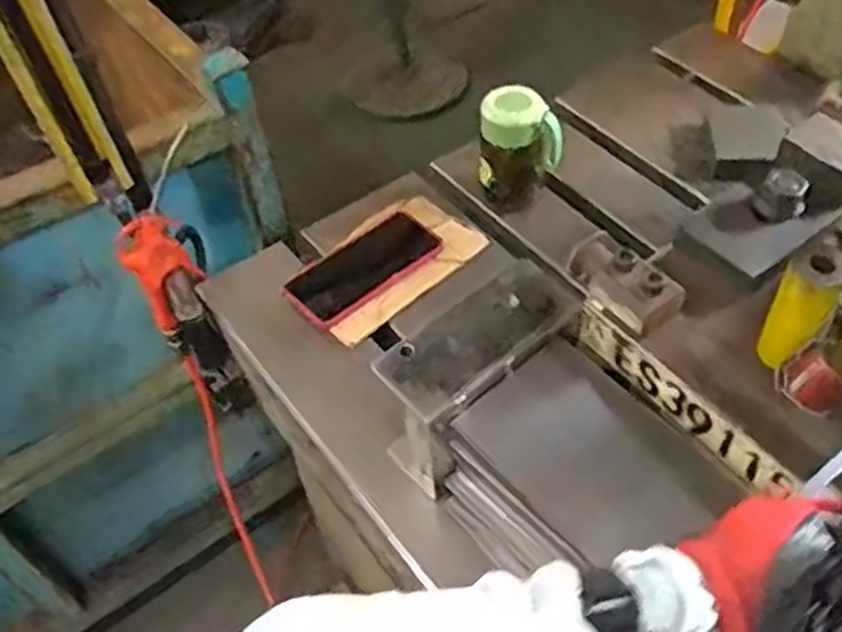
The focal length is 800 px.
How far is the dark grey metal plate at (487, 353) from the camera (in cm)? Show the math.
Edges: (399, 400), (553, 279)
Real size ≈ 15.3 cm
Apparent size = sqrt((553 - 399)^2 + (400 - 279)^2) = 196 px
Depth = focal length * real size / apparent size = 800 * 15.3 / 196 = 62.4 cm
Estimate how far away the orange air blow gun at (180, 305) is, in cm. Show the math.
Edges: (139, 212), (250, 404)
Real size ≈ 23.9 cm
Apparent size = sqrt((250 - 139)^2 + (404 - 212)^2) = 222 px
Depth = focal length * real size / apparent size = 800 * 23.9 / 222 = 86.1 cm
